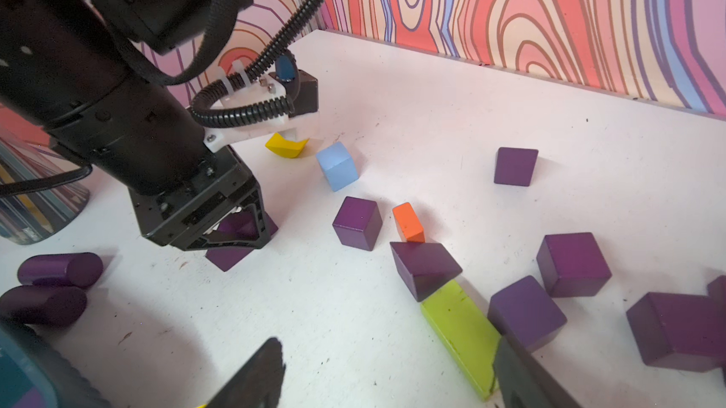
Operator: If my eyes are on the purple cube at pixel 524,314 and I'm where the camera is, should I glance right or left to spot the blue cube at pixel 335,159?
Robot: Left
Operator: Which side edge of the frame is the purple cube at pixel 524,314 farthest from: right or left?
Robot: Left
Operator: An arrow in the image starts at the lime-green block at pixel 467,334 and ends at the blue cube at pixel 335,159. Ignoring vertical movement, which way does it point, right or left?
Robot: Left
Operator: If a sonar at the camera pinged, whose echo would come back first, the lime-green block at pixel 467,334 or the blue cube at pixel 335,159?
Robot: The lime-green block
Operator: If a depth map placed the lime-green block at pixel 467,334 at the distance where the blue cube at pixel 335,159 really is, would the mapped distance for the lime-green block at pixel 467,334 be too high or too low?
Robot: Too high
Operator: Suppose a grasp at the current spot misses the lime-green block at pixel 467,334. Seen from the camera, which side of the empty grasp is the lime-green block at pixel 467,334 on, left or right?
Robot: Right
